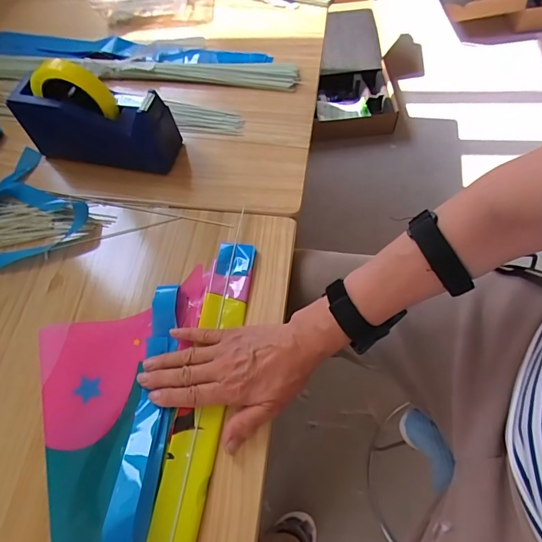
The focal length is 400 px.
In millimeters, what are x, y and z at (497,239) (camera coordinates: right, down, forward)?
(175, -25, 310)

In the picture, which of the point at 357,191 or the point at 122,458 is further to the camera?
the point at 357,191

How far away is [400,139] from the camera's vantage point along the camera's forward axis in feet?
3.928

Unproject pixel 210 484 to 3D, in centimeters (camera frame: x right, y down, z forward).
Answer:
(-5.8, 20.3, 38.1)

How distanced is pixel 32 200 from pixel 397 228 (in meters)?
0.917

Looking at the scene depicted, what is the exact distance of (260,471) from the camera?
0.392m

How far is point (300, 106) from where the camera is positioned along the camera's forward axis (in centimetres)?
60.4

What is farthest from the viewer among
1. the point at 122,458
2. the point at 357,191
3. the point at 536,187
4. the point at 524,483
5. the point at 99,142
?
the point at 357,191

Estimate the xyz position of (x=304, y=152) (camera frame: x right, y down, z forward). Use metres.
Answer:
(0.048, -0.167, 0.560)

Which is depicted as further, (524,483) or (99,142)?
(99,142)

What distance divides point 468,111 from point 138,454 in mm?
1345

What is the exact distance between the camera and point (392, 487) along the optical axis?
804 mm

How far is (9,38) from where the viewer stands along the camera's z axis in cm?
73.2

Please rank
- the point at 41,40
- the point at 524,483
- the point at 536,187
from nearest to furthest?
the point at 536,187 < the point at 524,483 < the point at 41,40

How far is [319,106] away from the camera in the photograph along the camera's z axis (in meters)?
1.253

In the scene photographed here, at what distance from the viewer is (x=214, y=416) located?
0.401 meters

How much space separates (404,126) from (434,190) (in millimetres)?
216

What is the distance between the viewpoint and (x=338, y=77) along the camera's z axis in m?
1.279

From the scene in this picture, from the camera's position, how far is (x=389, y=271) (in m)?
0.346

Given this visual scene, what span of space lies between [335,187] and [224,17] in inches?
21.37

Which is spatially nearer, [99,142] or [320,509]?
[99,142]

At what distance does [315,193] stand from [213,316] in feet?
2.520

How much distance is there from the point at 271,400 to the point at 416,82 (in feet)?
4.164
